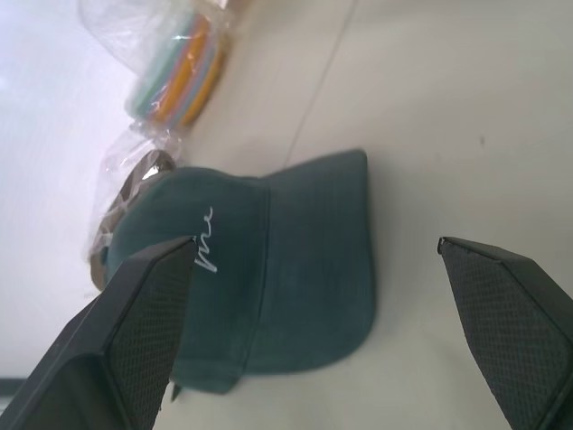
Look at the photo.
Q1. Estimate the camera's range to the surface at x=380, y=233. Use centimetres. Roughly is fine.
A1. Around 23 cm.

Q2. Estimate the camera's range to the surface at x=218, y=354. Use centimetres. Roughly is fine.
A2. Around 25 cm.

Q3. Estimate the camera's range to the surface at x=119, y=302. Use centimetres. Roughly is fine.
A3. Around 6 cm.

Q4. Estimate the camera's range to the surface at x=525, y=289. Use centimetres. Roughly is fine.
A4. Around 7 cm.

Q5. Estimate the camera's range to the surface at x=224, y=80. Use centimetres. Roughly is fine.
A5. Around 54 cm.

Q6. Estimate the camera's range to the surface at x=242, y=238. Use centimetres. Roughly is fine.
A6. Around 24 cm.

Q7. Give the depth of the surface at x=258, y=271 relative to the camera. Use centimetres. Roughly is fine.
A7. Around 24 cm.

Q8. If you measured straight from the surface at x=242, y=238 to the surface at x=380, y=233 with a ruler, what would you get? Use centimetres. Roughly is fine.
A8. Around 9 cm.

